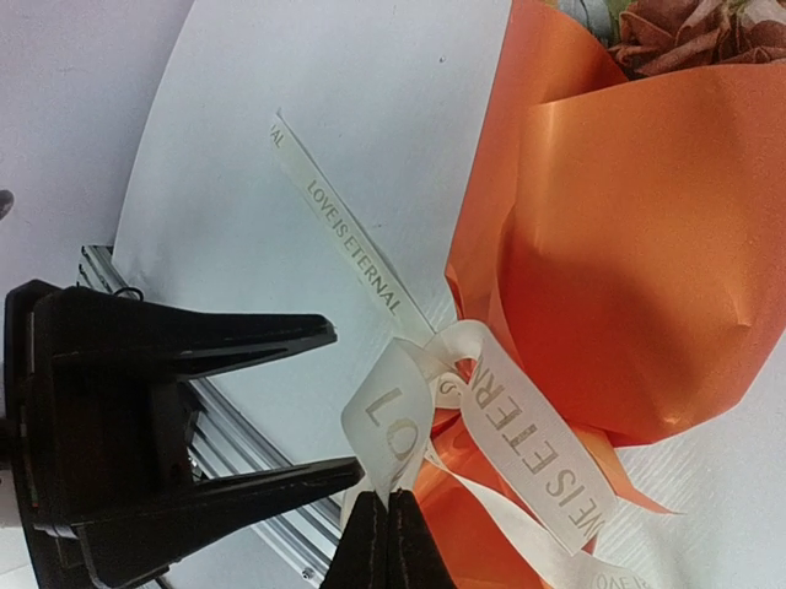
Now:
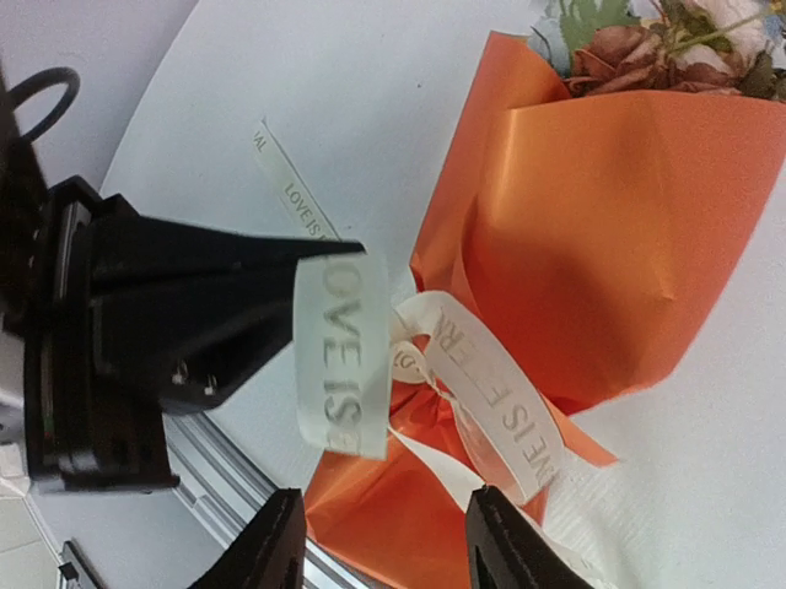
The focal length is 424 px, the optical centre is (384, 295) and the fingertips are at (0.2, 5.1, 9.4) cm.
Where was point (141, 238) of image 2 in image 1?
[106, 323]
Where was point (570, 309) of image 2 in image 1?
[625, 339]
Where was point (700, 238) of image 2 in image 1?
[780, 246]
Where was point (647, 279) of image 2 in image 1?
[717, 300]
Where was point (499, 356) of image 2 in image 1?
[543, 413]
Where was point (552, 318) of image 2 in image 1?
[604, 349]
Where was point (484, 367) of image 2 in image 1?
[525, 427]
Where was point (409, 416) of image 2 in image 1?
[453, 441]
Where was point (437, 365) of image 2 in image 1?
[472, 422]
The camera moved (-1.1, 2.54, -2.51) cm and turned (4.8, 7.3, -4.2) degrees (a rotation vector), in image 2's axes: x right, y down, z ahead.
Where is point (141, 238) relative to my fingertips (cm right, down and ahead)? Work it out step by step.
Same point in image 1: (106, 323)
Lens distortion: too large to triangulate
Depth by eye ≈ 10.3 cm
Right of the camera ≈ -6.7 cm
Down from the camera ≈ -1.6 cm
From the fingertips = (right, down, depth) − fingertips = (-6.7, -1.6, 10.3) − (0.2, 5.1, 9.4) = (-6.9, -6.7, 0.9) cm
Between the fingers? no
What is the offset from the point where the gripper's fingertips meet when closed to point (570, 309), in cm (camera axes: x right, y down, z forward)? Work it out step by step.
Same point in image 1: (625, 339)
Lens distortion: noticeable, but triangulation still works here
Without the rotation = (625, 339) rotated by (-4.8, -7.3, 4.2) degrees = (556, 386)
Parallax in y = 386 − 309 = 77 px
Pixels from centre = 386 − 295 = 91 px
Depth = (focal length × move down − pixels from centre × move ahead) ÷ parallax = (424 × 2.54 − 91 × (-2.51)) ÷ 77 = (1076.96 − (-228.41)) ÷ 77 = 1305.37 ÷ 77 = 17.0 cm
Right of the camera ≈ 8.0 cm
Down from the camera ≈ 0.6 cm
From the fingertips = (right, down, depth) − fingertips = (8.0, 0.6, 17.0) − (0.2, 5.1, 9.4) = (7.8, -4.5, 7.6) cm
Between the fingers? no
